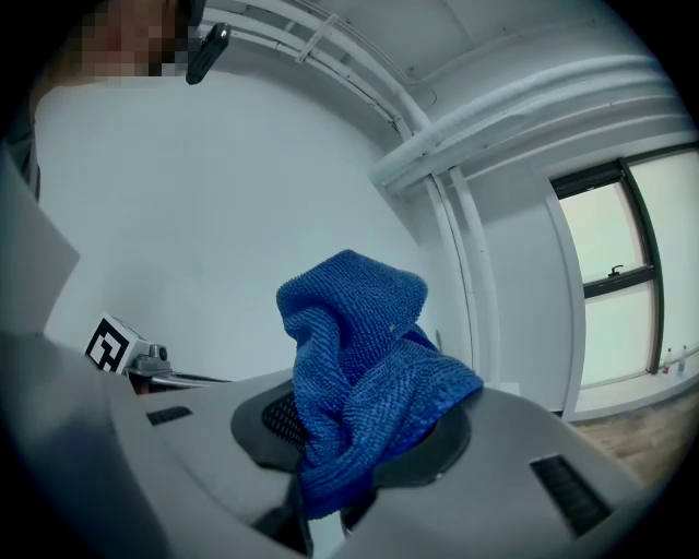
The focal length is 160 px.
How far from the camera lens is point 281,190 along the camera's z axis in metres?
0.65

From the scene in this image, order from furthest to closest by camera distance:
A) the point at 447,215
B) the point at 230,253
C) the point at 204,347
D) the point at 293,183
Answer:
the point at 447,215, the point at 293,183, the point at 230,253, the point at 204,347

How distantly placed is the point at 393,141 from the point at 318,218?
1.35 meters

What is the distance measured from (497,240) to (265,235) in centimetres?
140.0

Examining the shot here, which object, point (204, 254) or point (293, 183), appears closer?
point (204, 254)

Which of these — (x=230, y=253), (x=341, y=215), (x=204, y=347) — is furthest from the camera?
(x=341, y=215)

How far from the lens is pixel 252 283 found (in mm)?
521

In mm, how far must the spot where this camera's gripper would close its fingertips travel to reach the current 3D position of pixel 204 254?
581

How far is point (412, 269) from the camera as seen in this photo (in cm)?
122.4

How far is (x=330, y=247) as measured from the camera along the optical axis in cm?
77.0

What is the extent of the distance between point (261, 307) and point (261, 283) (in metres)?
0.08

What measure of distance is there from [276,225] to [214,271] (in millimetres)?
293

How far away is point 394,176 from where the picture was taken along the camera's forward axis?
108.8 centimetres

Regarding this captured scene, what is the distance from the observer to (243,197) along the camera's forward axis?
0.54 metres

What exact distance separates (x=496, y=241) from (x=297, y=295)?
1.38 metres

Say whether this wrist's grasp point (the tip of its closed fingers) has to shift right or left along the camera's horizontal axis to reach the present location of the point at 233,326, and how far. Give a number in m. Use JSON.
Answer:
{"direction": "left", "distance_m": 0.369}

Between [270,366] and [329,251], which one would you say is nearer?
[270,366]

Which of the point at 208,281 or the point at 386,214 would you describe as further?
the point at 386,214

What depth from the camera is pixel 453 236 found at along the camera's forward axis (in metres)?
0.99

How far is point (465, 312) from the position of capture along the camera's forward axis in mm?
947

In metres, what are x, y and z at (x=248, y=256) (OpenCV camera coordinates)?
(-0.362, -0.080, 0.526)

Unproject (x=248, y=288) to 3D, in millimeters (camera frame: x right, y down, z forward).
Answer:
(-347, 35, 507)

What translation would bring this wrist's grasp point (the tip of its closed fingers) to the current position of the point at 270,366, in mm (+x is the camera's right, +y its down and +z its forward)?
(-266, 245, 382)

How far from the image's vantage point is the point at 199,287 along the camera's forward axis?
0.40 m

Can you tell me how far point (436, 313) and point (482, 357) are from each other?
1.658 ft

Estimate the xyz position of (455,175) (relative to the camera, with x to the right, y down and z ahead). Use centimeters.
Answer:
(73.3, -72.3, 92.8)

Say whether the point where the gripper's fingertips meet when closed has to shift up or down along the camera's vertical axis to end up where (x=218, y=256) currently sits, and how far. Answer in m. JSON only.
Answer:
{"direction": "up", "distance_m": 0.128}
